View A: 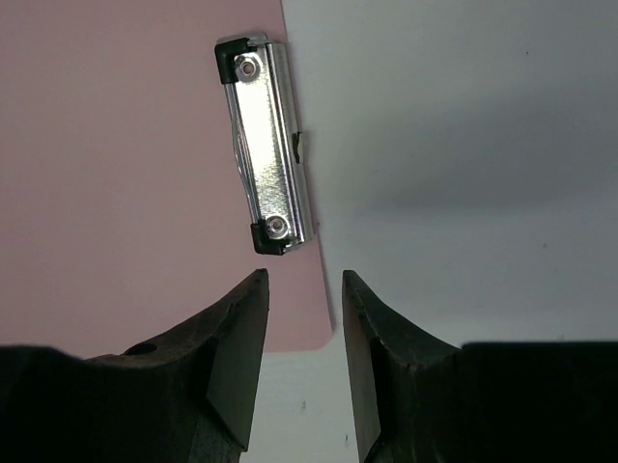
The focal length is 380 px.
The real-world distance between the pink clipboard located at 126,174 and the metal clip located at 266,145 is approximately 7.4 centimetres.
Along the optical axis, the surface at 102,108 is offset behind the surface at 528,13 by 2.5 centimetres.
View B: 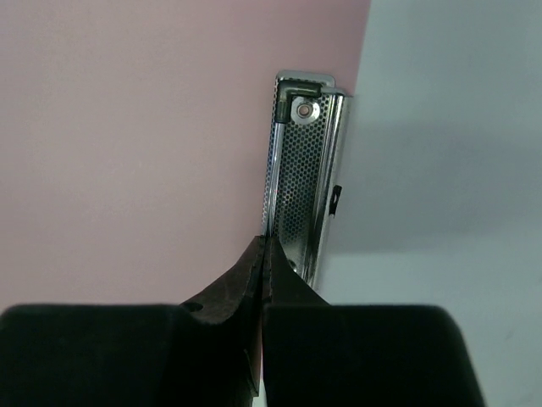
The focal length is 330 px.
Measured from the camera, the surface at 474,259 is 16.7 centimetres away.
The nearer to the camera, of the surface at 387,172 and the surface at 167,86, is the surface at 167,86.
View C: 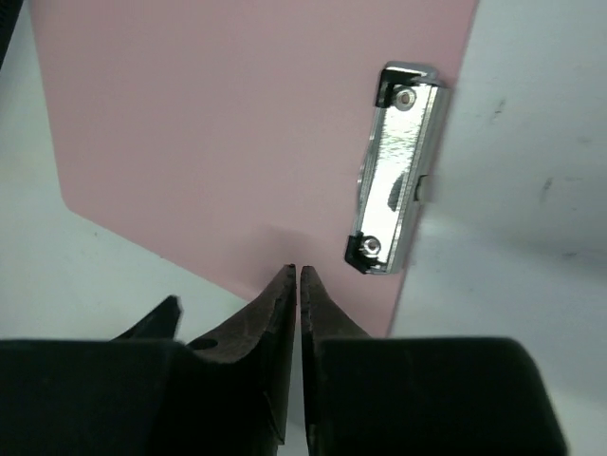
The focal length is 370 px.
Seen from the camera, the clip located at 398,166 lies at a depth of 16.5 centimetres.
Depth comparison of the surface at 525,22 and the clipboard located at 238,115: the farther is the clipboard located at 238,115.
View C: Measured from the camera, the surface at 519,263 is 15.8 centimetres away.
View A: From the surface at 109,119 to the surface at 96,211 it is 4.9 centimetres.
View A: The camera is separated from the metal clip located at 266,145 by 16.8 centimetres.
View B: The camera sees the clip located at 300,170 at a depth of 13.6 centimetres.
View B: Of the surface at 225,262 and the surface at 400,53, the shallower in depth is the surface at 400,53.
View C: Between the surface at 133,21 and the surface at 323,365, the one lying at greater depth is the surface at 133,21.
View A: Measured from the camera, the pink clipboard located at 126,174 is 18.6 centimetres away.
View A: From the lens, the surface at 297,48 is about 16.1 centimetres away.
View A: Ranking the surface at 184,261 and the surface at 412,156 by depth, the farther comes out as the surface at 184,261.
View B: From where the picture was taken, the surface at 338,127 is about 12.8 centimetres away.
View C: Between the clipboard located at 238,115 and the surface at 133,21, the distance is 9.3 centimetres.
